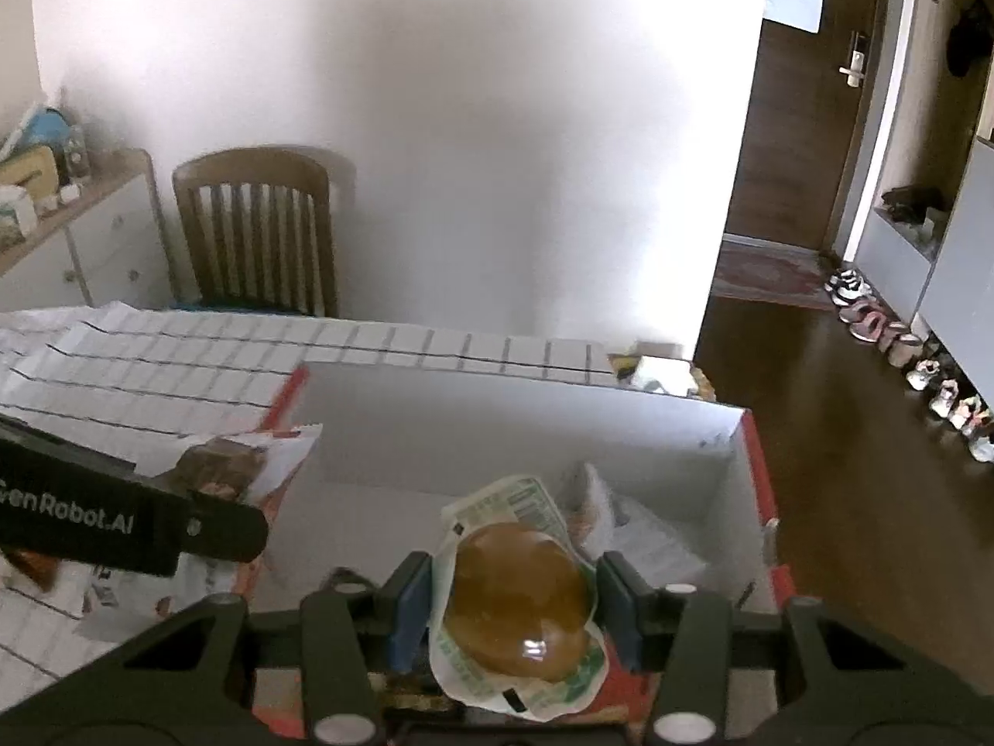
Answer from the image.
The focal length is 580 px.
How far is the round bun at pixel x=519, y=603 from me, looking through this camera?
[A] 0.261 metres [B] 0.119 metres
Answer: B
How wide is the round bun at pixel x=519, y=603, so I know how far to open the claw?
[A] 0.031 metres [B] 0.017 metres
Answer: A
